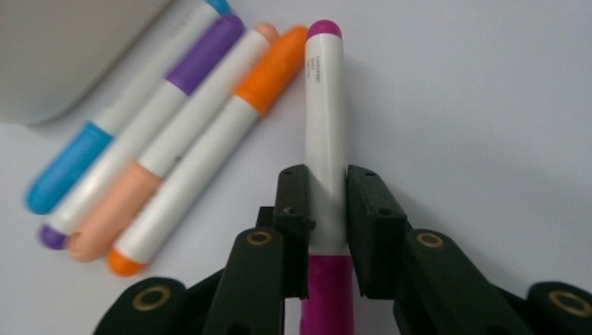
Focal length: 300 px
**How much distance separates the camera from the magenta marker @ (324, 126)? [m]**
approximately 0.101 meters

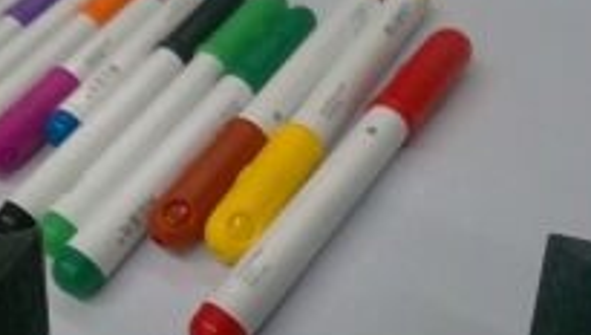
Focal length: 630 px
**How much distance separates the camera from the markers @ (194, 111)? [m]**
approximately 0.208 meters

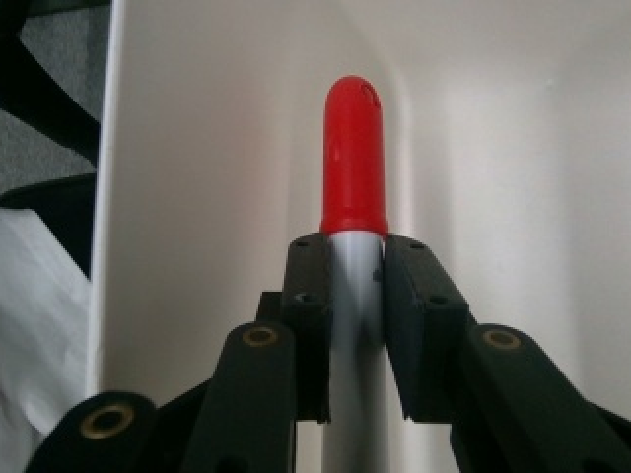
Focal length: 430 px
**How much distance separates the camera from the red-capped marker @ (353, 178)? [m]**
approximately 0.113 meters

